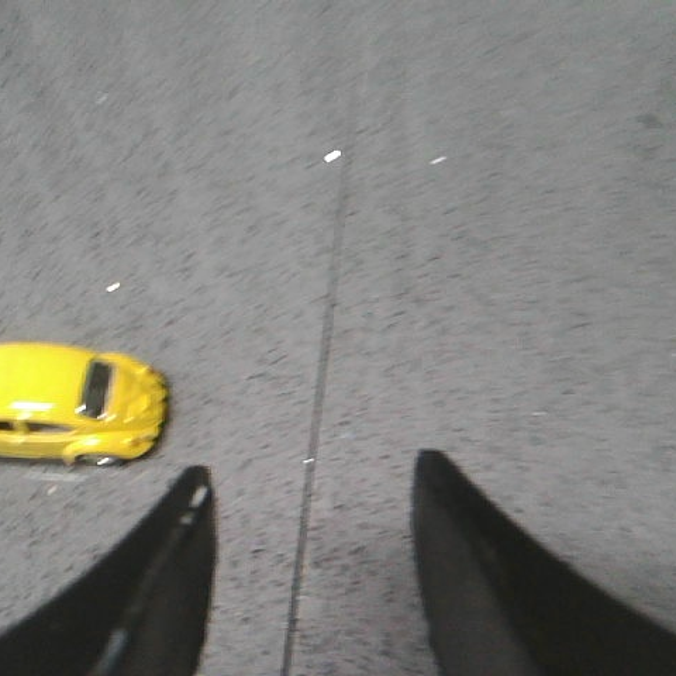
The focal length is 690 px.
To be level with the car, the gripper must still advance 15.0 cm.
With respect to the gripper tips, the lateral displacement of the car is 12.1 cm to the left.
